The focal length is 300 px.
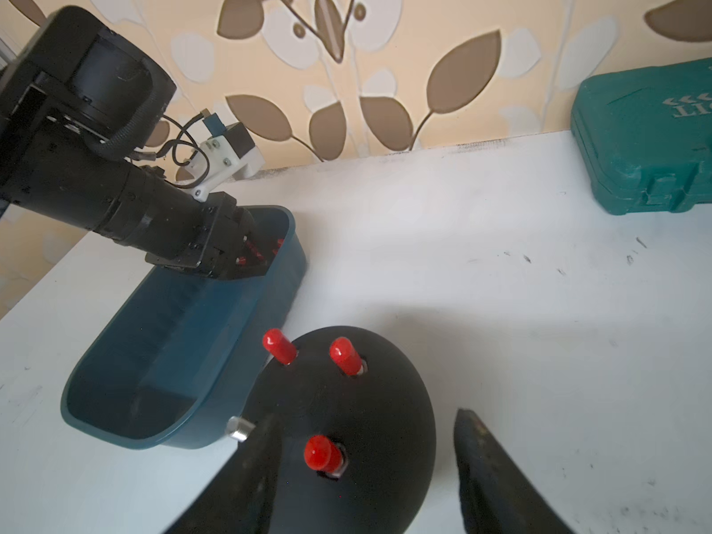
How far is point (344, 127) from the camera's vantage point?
0.488 m

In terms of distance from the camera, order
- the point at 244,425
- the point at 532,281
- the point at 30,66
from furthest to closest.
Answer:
the point at 532,281
the point at 30,66
the point at 244,425

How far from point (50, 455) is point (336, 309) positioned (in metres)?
0.337

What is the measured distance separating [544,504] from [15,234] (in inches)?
33.97

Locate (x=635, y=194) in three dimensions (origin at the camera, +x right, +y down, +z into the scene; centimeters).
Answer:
(26.7, -6.5, 27.7)

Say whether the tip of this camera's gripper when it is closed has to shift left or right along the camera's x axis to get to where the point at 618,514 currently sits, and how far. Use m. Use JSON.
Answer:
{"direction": "right", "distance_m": 0.155}

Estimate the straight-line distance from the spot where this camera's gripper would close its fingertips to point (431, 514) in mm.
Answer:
161

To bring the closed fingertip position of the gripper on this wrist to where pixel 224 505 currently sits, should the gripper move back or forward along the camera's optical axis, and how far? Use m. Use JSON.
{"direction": "back", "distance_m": 0.030}

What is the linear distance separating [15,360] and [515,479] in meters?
0.658

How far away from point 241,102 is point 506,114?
0.416m

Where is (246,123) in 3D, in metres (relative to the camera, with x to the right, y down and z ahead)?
(-0.189, -0.234, 0.522)

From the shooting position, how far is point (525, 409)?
8.82 inches

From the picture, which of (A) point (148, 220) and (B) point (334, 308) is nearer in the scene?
(A) point (148, 220)

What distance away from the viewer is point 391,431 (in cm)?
15.1

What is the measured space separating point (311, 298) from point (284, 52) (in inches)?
13.12

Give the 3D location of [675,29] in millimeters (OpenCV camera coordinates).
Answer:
(366, -254, 327)

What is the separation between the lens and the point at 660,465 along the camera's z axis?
7.25 inches

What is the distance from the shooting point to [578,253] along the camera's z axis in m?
0.288

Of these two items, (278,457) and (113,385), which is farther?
(113,385)

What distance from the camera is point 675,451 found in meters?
0.186

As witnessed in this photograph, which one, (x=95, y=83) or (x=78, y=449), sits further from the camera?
(x=78, y=449)

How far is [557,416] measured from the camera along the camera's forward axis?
0.216m

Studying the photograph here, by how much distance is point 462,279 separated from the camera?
0.310 m

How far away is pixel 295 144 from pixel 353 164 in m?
0.109

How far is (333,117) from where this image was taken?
0.479 m

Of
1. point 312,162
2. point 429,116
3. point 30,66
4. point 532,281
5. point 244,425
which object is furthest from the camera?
point 312,162

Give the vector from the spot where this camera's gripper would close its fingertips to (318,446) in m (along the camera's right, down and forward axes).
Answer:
(-0.018, 0.019, 0.028)
